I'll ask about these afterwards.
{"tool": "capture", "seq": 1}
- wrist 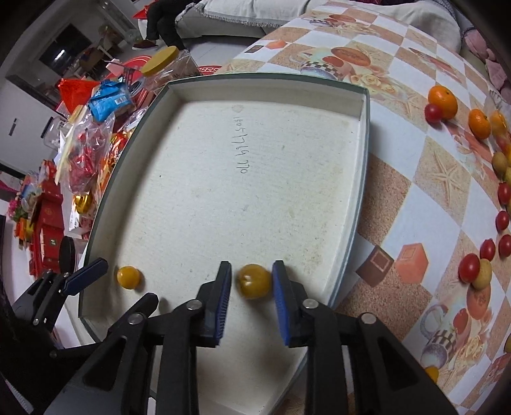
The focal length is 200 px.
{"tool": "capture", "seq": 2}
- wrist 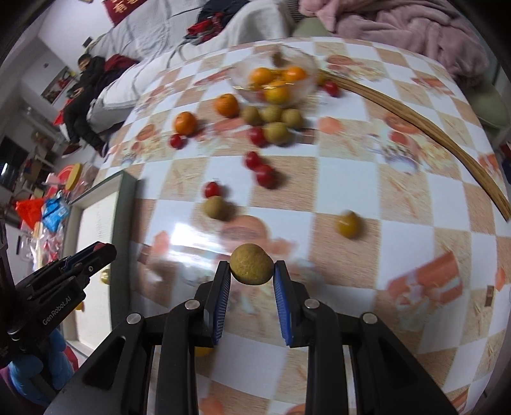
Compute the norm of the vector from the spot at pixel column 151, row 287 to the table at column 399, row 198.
289 mm.
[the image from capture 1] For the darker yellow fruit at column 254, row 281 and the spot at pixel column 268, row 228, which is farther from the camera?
The spot at pixel column 268, row 228.
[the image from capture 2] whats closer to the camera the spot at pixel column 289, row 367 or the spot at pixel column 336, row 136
The spot at pixel column 289, row 367.
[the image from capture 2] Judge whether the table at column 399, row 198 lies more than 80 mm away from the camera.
Yes.
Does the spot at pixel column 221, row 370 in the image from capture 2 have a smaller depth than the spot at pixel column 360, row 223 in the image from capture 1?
No.
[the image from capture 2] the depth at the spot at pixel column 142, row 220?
242 mm.
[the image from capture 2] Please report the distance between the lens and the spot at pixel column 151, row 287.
203 mm.
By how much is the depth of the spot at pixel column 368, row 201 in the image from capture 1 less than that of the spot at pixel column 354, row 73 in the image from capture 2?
96 mm.
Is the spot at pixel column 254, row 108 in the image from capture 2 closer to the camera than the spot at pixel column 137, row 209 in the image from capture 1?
No.
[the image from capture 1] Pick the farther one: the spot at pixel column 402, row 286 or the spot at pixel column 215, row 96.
The spot at pixel column 215, row 96.
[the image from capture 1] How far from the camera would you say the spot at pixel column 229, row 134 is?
164 mm.
